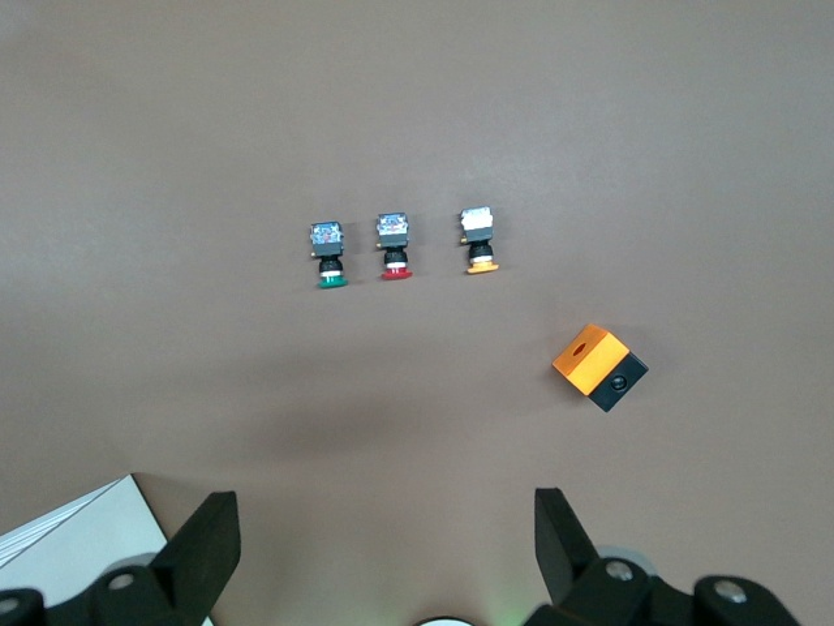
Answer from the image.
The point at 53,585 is 19 cm above the tabletop.
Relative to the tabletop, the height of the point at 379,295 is 0 cm.
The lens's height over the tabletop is 64 cm.
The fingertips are 49 cm off the tabletop.
